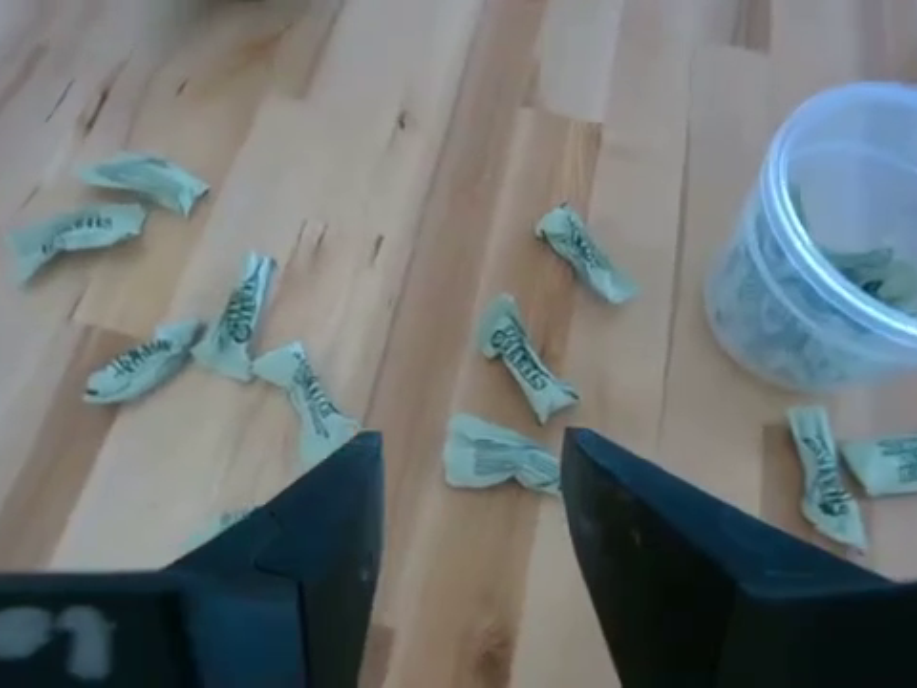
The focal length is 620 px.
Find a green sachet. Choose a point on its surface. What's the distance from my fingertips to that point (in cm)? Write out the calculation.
Where the fingertips would meet: pixel (479, 459), depth ≈ 11.0 cm
Green sachet: pixel (553, 394), depth ≈ 25.4 cm
Forward = object depth − fingertip depth = 25.4 − 11.0 = 14.4 cm
Right of the fingertips ≈ 4.3 cm
Down from the fingertips ≈ -0.1 cm
Straight-line distance = √(forward² + right² + down²) = √(14.4² + 4.3² + (-0.1)²) = 15.0 cm
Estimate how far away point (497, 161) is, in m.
0.31
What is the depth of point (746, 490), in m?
0.25
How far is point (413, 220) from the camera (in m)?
0.30
